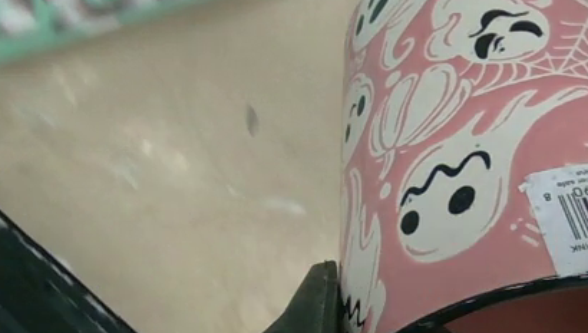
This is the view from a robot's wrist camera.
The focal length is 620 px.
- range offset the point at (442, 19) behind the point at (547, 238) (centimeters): 4.6
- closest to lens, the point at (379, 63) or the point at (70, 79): point at (379, 63)
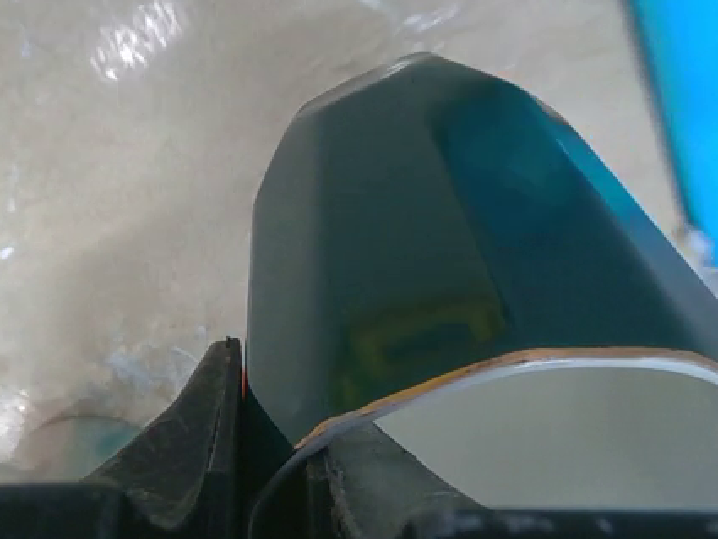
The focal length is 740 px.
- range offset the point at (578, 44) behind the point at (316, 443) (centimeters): 16.0
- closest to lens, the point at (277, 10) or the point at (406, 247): point at (406, 247)
